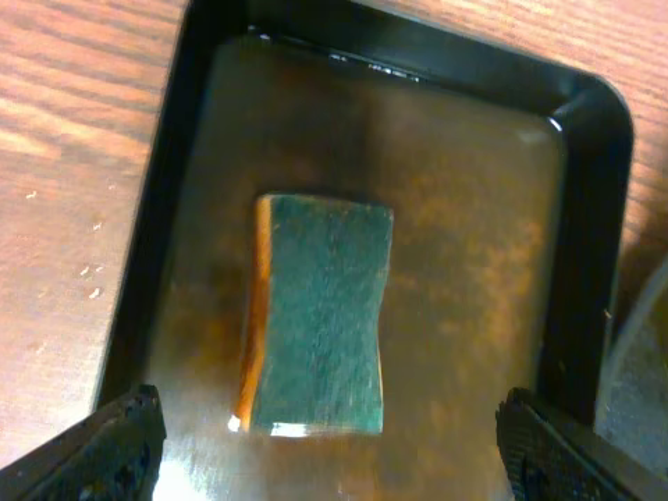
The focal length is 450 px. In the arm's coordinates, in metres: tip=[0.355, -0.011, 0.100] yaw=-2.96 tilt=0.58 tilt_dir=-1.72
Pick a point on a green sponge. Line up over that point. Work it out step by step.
Green sponge: at (311, 373)
Where the gripper would land: (288, 360)
Gap right in the image ≈ 0.008 m
Gap up in the image ≈ -0.006 m
Image right, in the arm's axes = (cos(yaw), sin(yaw)) = (cos(-2.96), sin(-2.96)) = (-0.984, -0.181)
Image up, in the arm's axes = (-sin(yaw), cos(yaw)) = (0.181, -0.984)
Move = gap right * image right + gap up * image up = 0.008 * (-0.984, -0.181) + (-0.006) * (0.181, -0.984) = (-0.009, 0.004) m
New position = tip + move = (0.355, -0.011) + (-0.009, 0.004) = (0.346, -0.007) m
Distance to move = sqrt((-0.009)^2 + 0.004^2) = 0.010 m
Lined up to begin with (within 0.02 m)? 0.010 < 0.02, so yes
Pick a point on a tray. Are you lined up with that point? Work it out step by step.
Tray: at (333, 99)
Where the gripper would land: (288, 360)
Gap right in the image ≈ 0.021 m
Gap up in the image ≈ 0.111 m
Image right, in the arm's axes = (cos(yaw), sin(yaw)) = (cos(-2.96), sin(-2.96)) = (-0.984, -0.181)
Image up, in the arm's axes = (-sin(yaw), cos(yaw)) = (0.181, -0.984)
Move = gap right * image right + gap up * image up = 0.021 * (-0.984, -0.181) + 0.111 * (0.181, -0.984) = (-0.001, -0.113) m
New position = tip + move = (0.355, -0.011) + (-0.001, -0.113) = (0.354, -0.124) m
Distance to move = sqrt((-0.001)^2 + (-0.113)^2) = 0.113 m
Lined up (within 0.02 m)? 0.113 >= 0.02, so no
